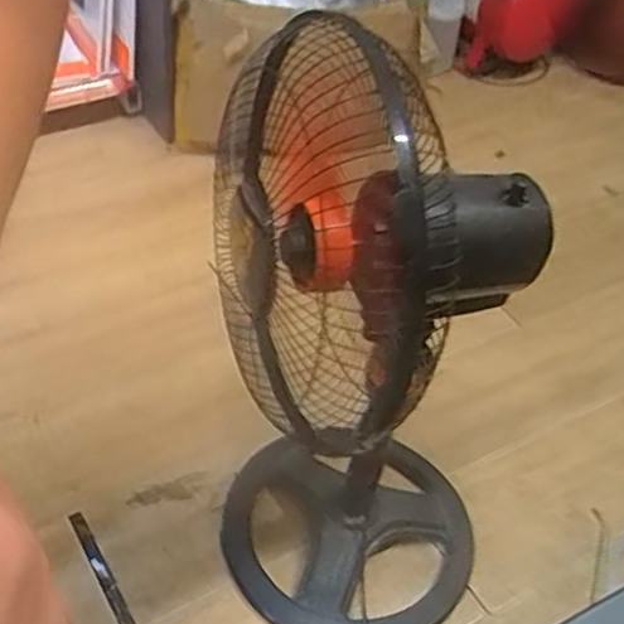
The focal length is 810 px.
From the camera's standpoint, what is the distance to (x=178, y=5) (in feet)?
4.85

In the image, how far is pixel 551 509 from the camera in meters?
1.10

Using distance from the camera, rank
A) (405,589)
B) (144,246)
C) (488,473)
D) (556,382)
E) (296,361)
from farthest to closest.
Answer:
1. (144,246)
2. (556,382)
3. (488,473)
4. (405,589)
5. (296,361)

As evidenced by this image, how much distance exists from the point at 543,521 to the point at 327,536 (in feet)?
0.99

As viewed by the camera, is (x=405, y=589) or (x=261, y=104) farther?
(x=405, y=589)

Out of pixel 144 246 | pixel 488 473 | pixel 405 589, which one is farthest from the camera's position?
pixel 144 246

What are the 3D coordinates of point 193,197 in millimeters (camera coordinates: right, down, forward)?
(-223, -213, 1518)

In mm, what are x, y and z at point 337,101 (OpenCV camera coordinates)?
(22, -189, 746)

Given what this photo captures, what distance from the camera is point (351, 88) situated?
0.72m

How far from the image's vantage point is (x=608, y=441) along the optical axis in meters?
1.23

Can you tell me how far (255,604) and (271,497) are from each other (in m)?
0.16

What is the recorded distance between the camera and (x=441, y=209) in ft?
1.84

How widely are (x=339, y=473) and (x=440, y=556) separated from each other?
16.8 centimetres

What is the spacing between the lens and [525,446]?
1.19 meters

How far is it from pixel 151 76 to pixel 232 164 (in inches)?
38.93

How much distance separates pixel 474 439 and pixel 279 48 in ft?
2.27

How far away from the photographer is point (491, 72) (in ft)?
6.14

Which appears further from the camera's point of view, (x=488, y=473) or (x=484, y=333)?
(x=484, y=333)

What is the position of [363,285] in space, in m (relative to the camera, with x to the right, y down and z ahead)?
(0.044, -0.022, 0.696)

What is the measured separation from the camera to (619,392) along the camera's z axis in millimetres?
1287

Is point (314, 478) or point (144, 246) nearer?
point (314, 478)

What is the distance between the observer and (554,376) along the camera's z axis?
1.28 metres

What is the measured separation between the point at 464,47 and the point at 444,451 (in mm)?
1117
